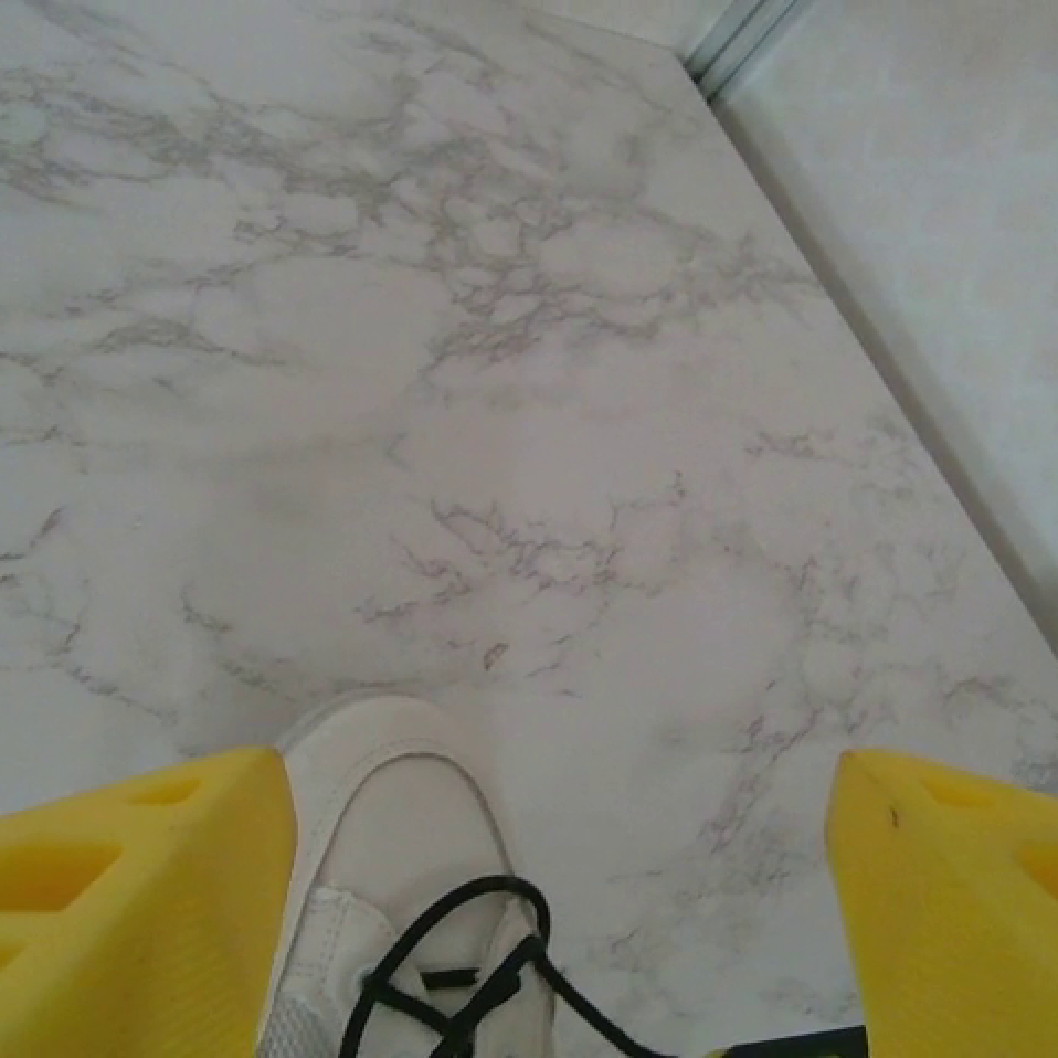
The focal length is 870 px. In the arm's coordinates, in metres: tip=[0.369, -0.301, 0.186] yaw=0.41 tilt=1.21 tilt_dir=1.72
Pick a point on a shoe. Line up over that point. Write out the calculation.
Shoe: pixel (414, 935)
Where the gripper would land: (168, 970)
Gap right in the image: about 0.038 m
Gap up in the image: about 0.004 m
Image right, in the arm's axes = (cos(yaw), sin(yaw)) = (cos(0.41), sin(0.41)) = (0.917, 0.399)
Image up, in the arm's axes = (-sin(yaw), cos(yaw)) = (-0.399, 0.917)
Move = gap right * image right + gap up * image up = 0.038 * (0.917, 0.399) + 0.004 * (-0.399, 0.917) = (0.033, 0.019) m
Goal = tip + move = (0.369, -0.301) + (0.033, 0.019) = (0.402, -0.282) m
Length of the move = sqrt(0.033^2 + 0.019^2) = 0.038 m
Already lined up (within 0.02 m)? 0.038 >= 0.02, so no
